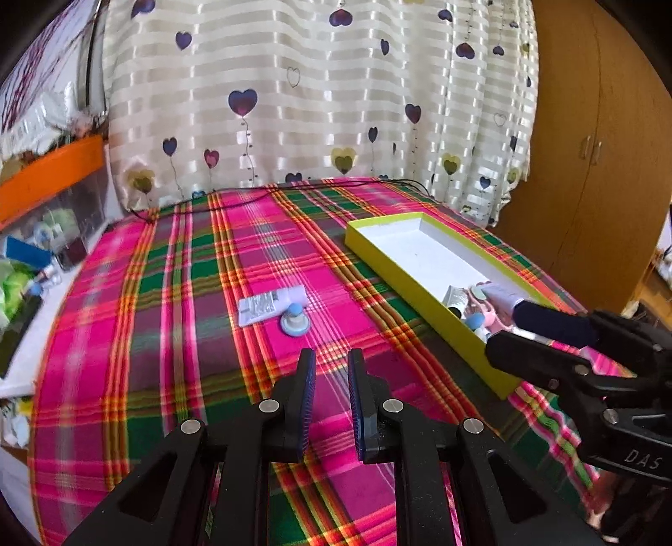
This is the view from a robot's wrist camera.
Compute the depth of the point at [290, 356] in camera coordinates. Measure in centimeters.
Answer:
21.2
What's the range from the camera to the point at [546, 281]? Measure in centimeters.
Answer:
33.7
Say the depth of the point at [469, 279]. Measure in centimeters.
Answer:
31.7
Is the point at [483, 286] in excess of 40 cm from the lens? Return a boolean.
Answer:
False
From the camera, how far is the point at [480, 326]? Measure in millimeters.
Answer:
223
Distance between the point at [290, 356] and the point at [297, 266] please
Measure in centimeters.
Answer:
13.2
